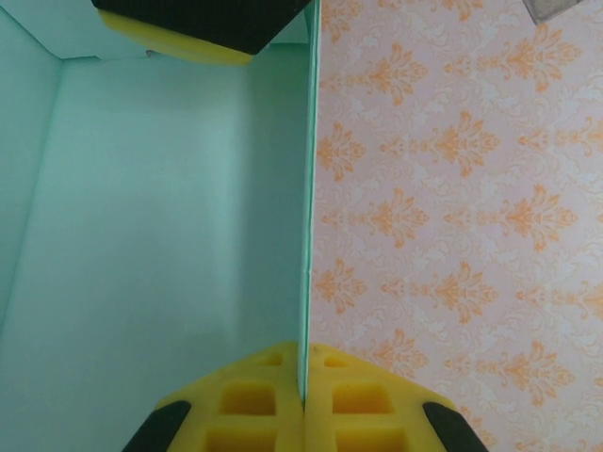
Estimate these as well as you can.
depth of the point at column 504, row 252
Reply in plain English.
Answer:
The distance from the camera to the point at column 504, row 252 is 341 millimeters.
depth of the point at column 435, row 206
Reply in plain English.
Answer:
The distance from the camera to the point at column 435, row 206 is 359 millimeters.
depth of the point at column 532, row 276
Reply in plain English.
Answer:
The distance from the camera to the point at column 532, row 276 is 334 millimeters.
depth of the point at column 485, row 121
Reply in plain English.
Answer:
The distance from the camera to the point at column 485, row 121 is 339 millimeters.
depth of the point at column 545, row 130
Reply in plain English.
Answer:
The distance from the camera to the point at column 545, row 130 is 324 millimeters.
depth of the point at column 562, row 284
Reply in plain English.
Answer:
The distance from the camera to the point at column 562, row 284 is 326 millimeters.
